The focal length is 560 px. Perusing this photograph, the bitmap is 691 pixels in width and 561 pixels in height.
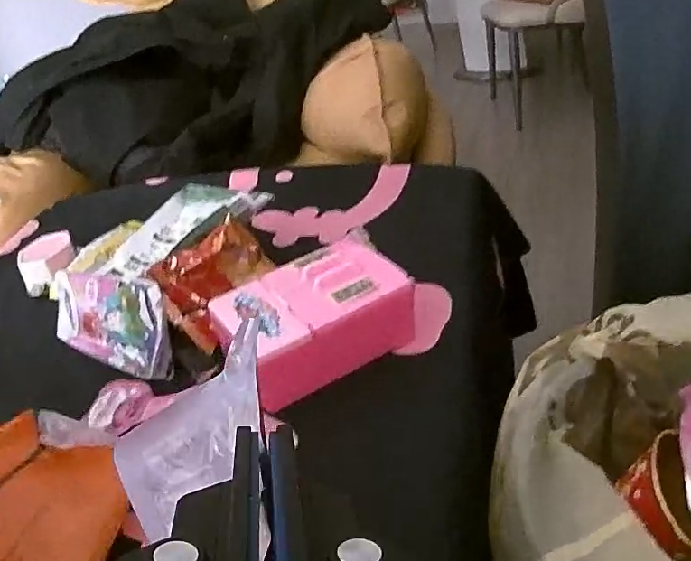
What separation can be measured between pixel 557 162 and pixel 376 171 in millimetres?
1488

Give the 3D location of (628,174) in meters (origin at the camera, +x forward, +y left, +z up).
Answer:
(0.430, -0.245, 0.091)

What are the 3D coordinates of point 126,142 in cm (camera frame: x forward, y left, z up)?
(71.2, 29.7, 19.5)

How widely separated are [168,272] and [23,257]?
0.745ft

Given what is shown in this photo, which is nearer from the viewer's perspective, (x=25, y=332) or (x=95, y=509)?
(x=95, y=509)

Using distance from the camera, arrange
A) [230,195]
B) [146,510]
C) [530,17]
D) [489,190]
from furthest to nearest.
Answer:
[530,17]
[489,190]
[230,195]
[146,510]

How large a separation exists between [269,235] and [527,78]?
260.6 centimetres

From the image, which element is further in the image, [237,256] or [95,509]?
[237,256]

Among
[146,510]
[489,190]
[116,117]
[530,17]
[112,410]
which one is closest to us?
[146,510]

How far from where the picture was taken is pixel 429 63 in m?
3.149

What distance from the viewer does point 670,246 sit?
1.461 ft

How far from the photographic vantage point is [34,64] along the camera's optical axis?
0.796 m

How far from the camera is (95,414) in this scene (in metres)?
0.306

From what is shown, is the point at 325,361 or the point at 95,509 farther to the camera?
the point at 325,361

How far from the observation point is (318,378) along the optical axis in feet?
1.061

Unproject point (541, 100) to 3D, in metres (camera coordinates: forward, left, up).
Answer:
(2.375, -0.921, 0.821)

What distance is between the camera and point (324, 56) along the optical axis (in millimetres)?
638

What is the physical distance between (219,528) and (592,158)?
2.030 meters

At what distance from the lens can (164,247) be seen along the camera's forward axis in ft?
1.306

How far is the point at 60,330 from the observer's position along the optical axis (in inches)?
15.05

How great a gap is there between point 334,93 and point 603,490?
0.523 m

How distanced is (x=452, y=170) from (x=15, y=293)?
0.459m

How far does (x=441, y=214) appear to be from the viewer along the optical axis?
0.489m
